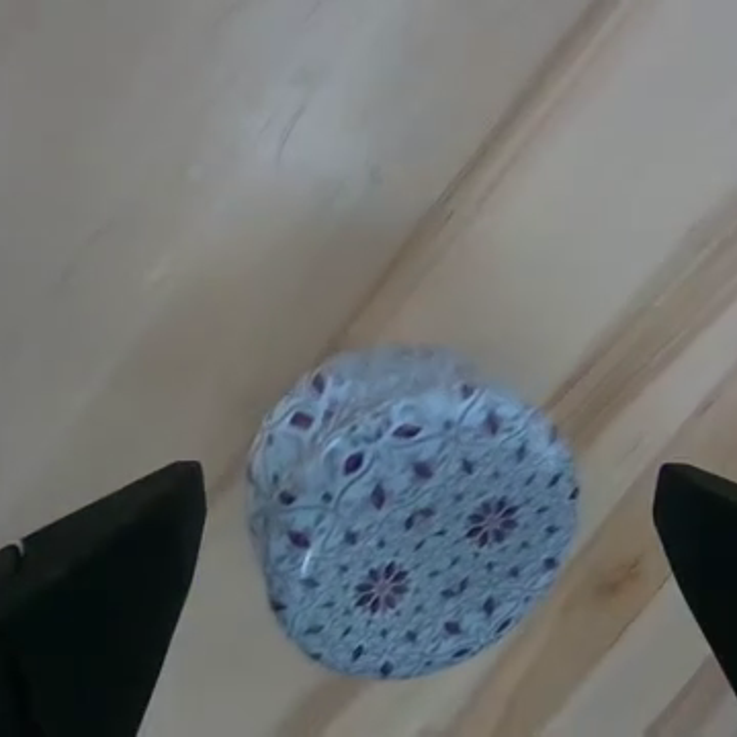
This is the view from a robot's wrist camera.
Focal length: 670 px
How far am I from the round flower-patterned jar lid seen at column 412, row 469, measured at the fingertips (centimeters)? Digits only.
0.5
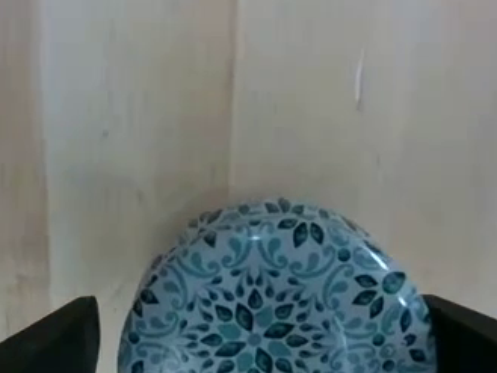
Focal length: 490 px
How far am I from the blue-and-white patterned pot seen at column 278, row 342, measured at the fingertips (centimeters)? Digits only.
2.3
